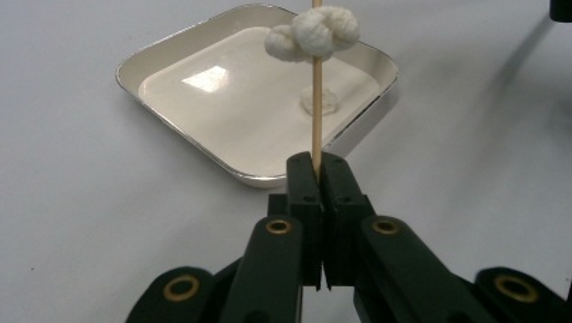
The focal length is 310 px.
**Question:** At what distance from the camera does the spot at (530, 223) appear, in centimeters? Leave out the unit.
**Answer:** 16.0

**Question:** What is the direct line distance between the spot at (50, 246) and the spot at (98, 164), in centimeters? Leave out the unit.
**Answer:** 4.9

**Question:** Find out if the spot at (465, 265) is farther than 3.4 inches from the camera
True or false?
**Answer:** True.

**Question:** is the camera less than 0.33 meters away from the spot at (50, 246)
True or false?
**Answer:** True.

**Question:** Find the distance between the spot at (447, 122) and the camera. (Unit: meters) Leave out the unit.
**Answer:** 0.208

